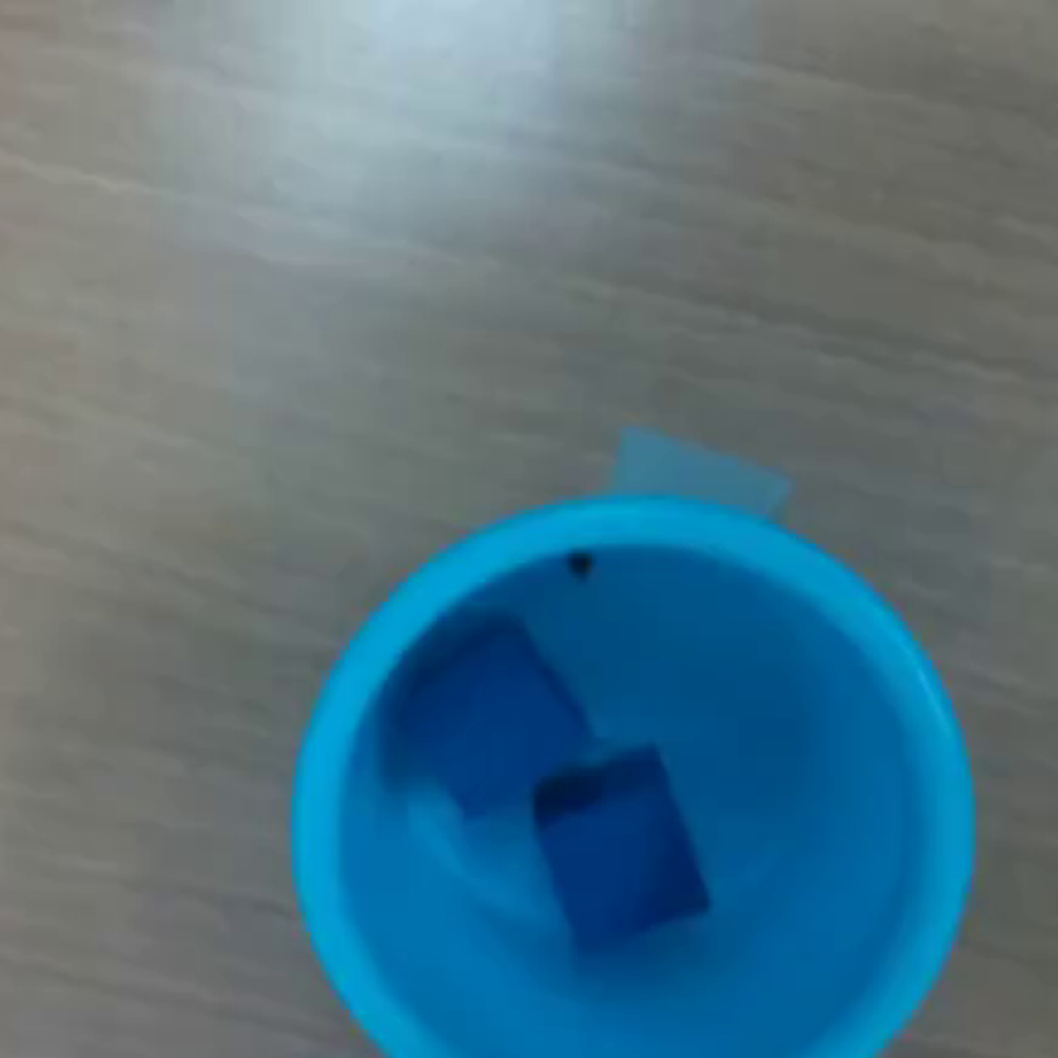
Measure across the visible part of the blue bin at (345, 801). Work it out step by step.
True size ≈ 9.9 cm
Opposite edges: (377, 1047), (884, 605)
Apparent size = √((884 - 377)² + (1047 - 605)²) = 673 px
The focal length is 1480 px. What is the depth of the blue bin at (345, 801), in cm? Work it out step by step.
Depth = focal length × true size / apparent size = 1480 × 9.9 / 673 = 21.8 cm
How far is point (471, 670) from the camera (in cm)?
27.0
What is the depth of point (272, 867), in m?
0.297
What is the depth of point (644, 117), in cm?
27.5
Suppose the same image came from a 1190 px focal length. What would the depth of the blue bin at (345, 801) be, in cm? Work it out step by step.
Depth = focal length × true size / apparent size = 1190 × 9.9 / 673 = 17.5 cm
